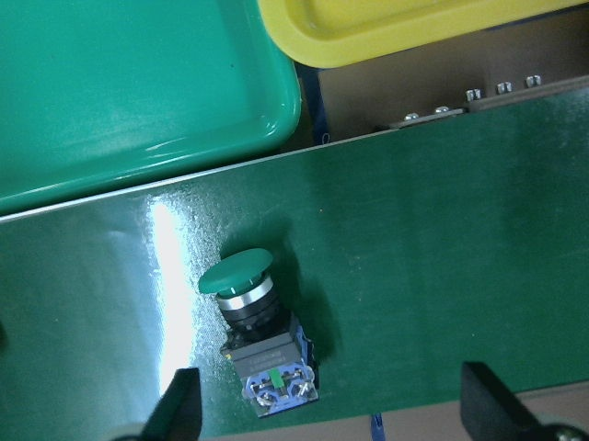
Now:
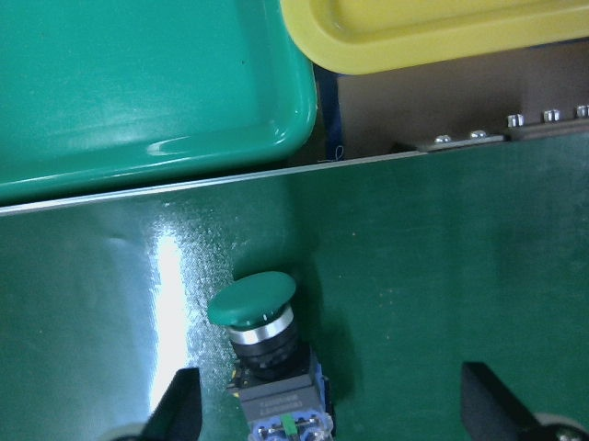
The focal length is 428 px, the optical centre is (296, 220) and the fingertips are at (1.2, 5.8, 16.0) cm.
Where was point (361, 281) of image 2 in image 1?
[332, 251]
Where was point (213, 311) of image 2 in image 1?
[202, 283]
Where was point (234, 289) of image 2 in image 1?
[220, 265]
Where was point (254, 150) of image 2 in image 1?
[248, 143]
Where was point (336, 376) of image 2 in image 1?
[319, 339]
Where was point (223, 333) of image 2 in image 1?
[215, 306]
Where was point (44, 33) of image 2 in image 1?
[55, 53]
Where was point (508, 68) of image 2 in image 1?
[470, 48]
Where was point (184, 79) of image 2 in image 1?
[181, 86]
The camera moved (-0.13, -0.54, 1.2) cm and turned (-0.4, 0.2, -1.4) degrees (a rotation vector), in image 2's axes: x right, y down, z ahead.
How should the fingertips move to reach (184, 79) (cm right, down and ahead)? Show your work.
In image 1: (181, 86)
Lens distortion: small
Corrected for the turn = (181, 86) rotated by (0.4, -0.2, 1.4) degrees = (182, 80)
Shift in x = 182 − 184 = -2 px, too small to triangulate
Depth by eye ≈ 24.3 cm
Right of the camera = (x − centre x) × depth ÷ focal length = (184 − 296) × 24.3 ÷ 428 = -6.4 cm
Down from the camera = (y − centre y) × depth ÷ focal length = (79 − 220) × 24.3 ÷ 428 = -8.0 cm
From the fingertips = (right, down, depth) − fingertips = (-6.4, -8.0, 24.3) − (1.2, 5.8, 16.0) = (-7.6, -13.8, 8.3) cm
Between the fingers? no
